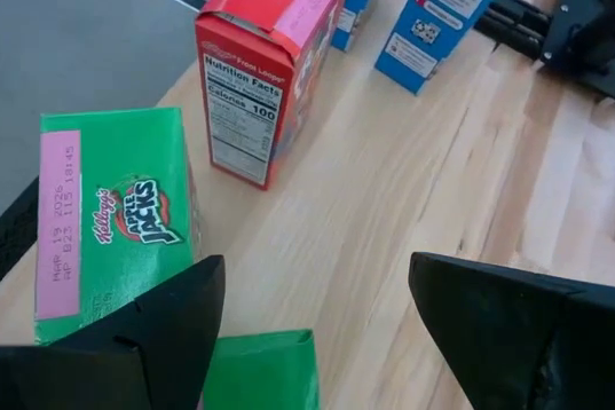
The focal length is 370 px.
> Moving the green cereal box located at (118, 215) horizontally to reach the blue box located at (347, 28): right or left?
Right
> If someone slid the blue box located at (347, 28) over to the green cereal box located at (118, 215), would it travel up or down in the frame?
Down
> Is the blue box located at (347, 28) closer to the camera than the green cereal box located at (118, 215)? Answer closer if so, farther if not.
Farther
